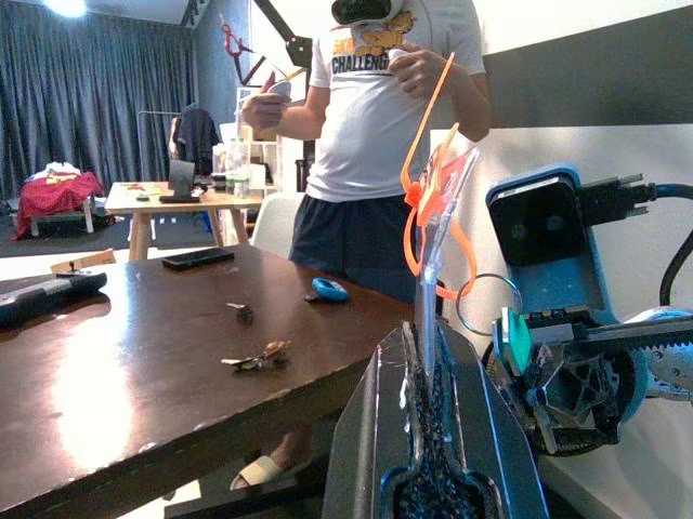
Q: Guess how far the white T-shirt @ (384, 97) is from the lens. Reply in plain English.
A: The distance between the lens and the white T-shirt @ (384, 97) is 96.2 cm.
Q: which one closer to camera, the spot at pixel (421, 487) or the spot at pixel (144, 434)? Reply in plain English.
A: Between the spot at pixel (421, 487) and the spot at pixel (144, 434), the one more in the foreground is the spot at pixel (421, 487).
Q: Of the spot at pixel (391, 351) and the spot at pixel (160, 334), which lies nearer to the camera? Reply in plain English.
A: Of the spot at pixel (160, 334) and the spot at pixel (391, 351), the one nearer the lens is the spot at pixel (391, 351).
